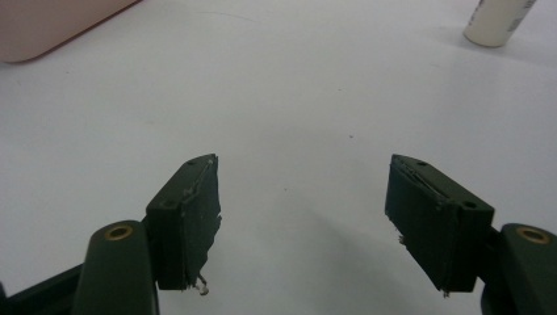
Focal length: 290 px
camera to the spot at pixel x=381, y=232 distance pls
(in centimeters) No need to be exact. About 13 centimeters.
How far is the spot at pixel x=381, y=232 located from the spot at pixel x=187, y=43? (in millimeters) Just about 190 millimeters.
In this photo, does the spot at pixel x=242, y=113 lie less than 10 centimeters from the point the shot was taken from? no
